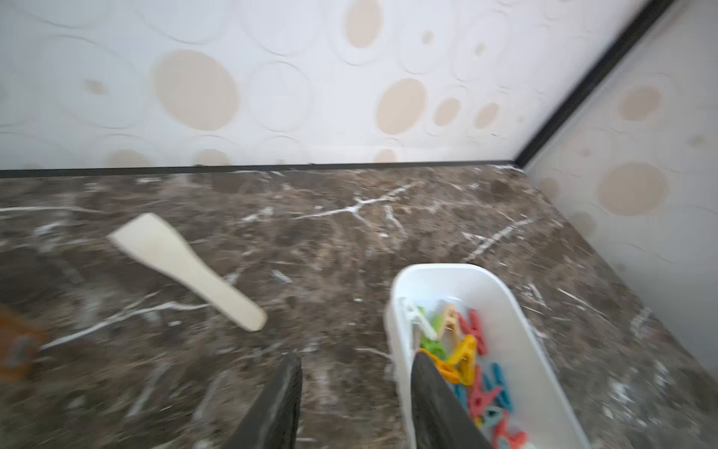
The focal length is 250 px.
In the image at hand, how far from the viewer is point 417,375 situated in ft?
0.29

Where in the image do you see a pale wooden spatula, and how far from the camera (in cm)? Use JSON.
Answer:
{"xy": [187, 268], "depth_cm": 30.1}

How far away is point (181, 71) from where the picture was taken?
33.1 centimetres

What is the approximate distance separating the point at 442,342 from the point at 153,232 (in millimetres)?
391

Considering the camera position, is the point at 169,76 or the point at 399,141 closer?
the point at 169,76

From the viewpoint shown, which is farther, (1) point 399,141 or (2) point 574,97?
(2) point 574,97

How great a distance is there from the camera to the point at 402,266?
38.2cm

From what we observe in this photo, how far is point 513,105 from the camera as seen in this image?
57.1cm

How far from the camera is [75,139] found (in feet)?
1.14

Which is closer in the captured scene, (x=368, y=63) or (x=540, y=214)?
(x=368, y=63)

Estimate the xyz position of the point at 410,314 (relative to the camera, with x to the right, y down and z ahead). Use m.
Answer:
(0.069, 0.108, 0.319)

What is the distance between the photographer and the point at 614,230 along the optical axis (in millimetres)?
556

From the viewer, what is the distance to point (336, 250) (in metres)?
0.37

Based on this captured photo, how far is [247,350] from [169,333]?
0.08 metres

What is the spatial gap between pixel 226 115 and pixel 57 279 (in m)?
0.27

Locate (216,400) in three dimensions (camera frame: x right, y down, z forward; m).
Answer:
(-0.133, 0.158, 0.240)

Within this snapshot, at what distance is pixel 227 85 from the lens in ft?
1.19

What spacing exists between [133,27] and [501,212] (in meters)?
0.63
